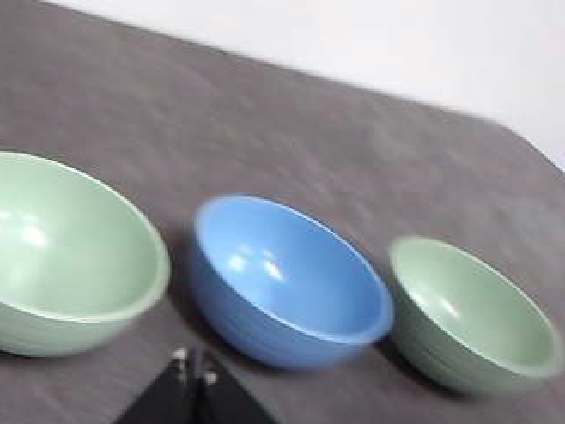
Input: How far does the pale green bowl at (36, 248) sit from the gripper fingertips? Roughly is fine.
Output: 34 cm
Input: Is the blue ridged bowl at (291, 280) still farther away than 20 cm along the line the tool tip is pointing? Write 1 for yes and 0 for no.
Output: 1
Input: L/R offset to the blue ridged bowl at (291, 280) from the tips? Roughly is fine.
Output: 7 cm right
